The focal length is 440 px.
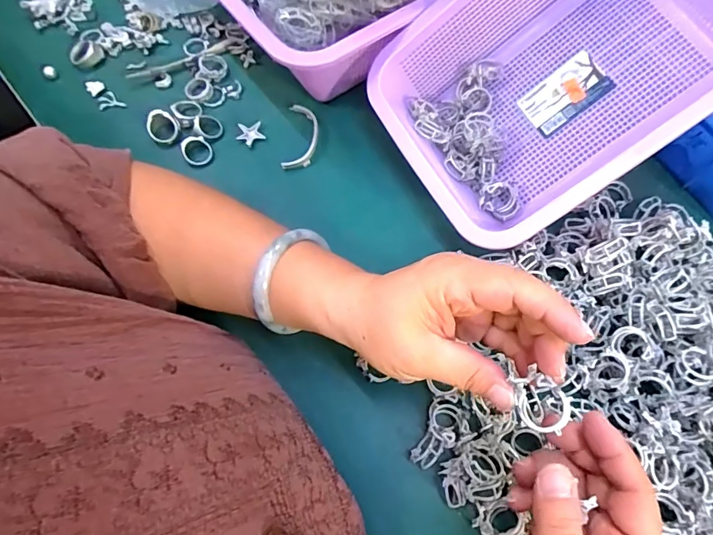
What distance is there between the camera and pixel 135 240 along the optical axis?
0.271 meters

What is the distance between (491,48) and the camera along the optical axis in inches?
14.89

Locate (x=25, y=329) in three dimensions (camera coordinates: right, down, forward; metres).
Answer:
(-0.130, 0.026, 0.198)

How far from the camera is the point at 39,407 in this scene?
0.179 meters

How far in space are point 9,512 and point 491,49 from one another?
1.364ft

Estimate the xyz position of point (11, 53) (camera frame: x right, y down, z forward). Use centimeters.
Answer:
(-30.0, -18.8, 45.0)

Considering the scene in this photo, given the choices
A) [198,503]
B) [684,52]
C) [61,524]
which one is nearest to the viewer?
[61,524]

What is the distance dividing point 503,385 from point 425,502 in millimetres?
136

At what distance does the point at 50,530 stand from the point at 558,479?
198 mm

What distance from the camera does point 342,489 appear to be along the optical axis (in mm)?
255

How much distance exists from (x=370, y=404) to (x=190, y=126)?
28.3 centimetres

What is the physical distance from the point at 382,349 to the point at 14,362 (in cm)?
14.6

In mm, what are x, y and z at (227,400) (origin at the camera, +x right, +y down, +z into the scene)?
(-63, 69, 235)

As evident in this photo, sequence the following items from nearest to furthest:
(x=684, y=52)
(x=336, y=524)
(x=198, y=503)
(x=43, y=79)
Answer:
1. (x=198, y=503)
2. (x=336, y=524)
3. (x=684, y=52)
4. (x=43, y=79)

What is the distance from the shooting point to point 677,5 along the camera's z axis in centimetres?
32.4

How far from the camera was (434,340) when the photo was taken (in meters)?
0.218

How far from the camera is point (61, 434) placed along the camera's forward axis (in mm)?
178

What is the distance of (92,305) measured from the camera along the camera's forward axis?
223mm

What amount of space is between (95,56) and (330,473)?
1.360ft

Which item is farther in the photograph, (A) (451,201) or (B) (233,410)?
(A) (451,201)

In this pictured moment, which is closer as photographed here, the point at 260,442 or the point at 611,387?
the point at 260,442

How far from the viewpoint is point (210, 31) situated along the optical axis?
1.487 ft
